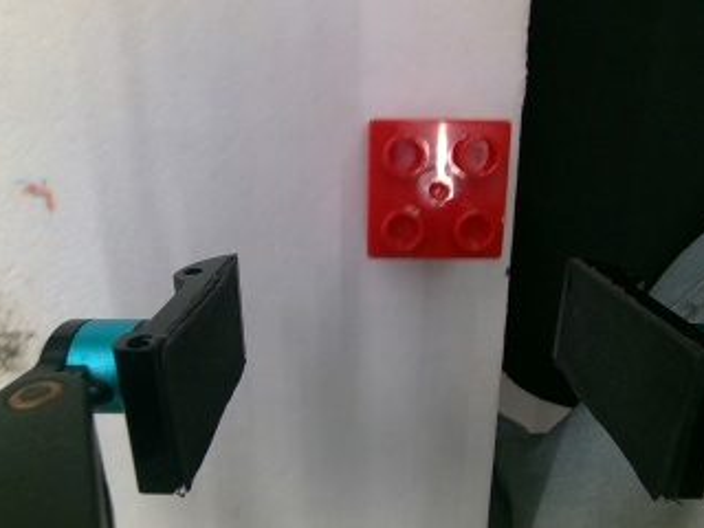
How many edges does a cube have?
A cube has 12 edges.
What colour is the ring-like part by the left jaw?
Teal blue
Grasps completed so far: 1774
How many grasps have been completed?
So far, 1774 grasps have been completed.
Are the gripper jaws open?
Yes, they're apart.
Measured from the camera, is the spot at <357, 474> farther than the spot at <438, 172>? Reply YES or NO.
YES
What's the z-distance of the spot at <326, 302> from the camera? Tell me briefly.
The range from the camera to the spot at <326, 302> is 16.0 centimetres.
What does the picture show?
A square red toy brick sits near the edge of a white surface, between two black gripper jaws.
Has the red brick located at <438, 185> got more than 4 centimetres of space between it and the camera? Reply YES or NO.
YES
